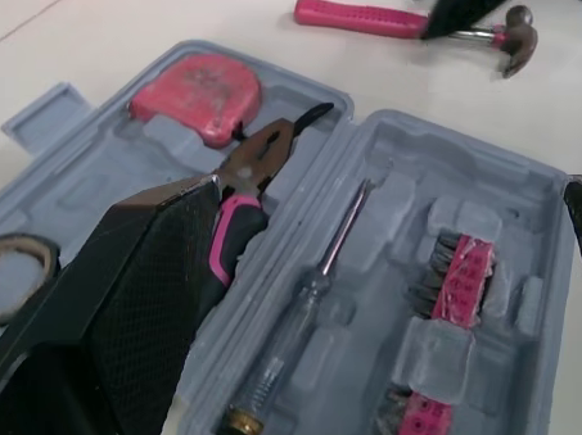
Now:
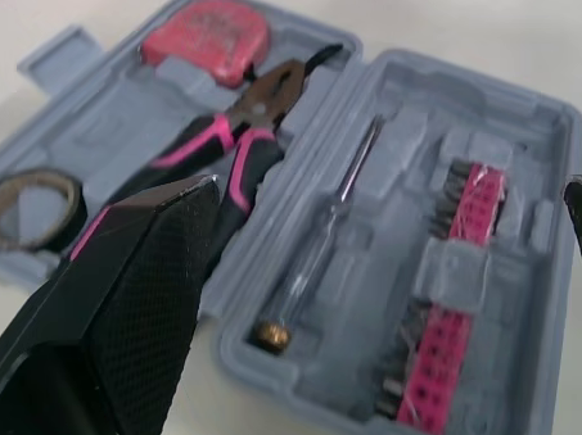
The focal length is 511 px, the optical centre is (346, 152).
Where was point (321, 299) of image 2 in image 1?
[297, 383]
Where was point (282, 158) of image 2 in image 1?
[264, 227]
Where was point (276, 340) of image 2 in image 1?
[247, 430]
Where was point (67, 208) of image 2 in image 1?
[42, 277]
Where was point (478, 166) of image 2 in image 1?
[466, 238]
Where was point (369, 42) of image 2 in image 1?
[360, 102]
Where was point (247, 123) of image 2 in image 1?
[231, 188]
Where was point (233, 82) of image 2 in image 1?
[220, 142]
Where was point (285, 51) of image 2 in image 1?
[275, 110]
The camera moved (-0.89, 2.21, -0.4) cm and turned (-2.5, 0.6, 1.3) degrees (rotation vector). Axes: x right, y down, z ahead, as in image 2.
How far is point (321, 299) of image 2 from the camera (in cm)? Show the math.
Match in image 1: (297, 383)
Lens distortion: small
Without the rotation = (297, 383) rotated by (2.5, -0.6, -1.3) degrees = (297, 358)
Parallax in y = 358 - 299 = 59 px
Pixels from centre = 358 - 152 = 206 px
Depth = (focal length · move down - pixels from centre · move ahead) / parallax = (511 · 2.21 - 206 · (-0.4)) / 59 = (1129.31 - (-82.4)) / 59 = 1211.71 / 59 = 20.5 cm
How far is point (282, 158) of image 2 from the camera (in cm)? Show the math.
Match in image 1: (264, 227)
Lens distortion: small
Without the rotation = (264, 227) rotated by (2.5, -0.6, -1.3) degrees = (260, 206)
Parallax in y = 206 - 158 = 48 px
Pixels from centre = 206 - 152 = 54 px
Depth = (focal length · move down - pixels from centre · move ahead) / parallax = (511 · 2.21 - 54 · (-0.4)) / 48 = (1129.31 - (-21.6)) / 48 = 1150.91 / 48 = 24.0 cm
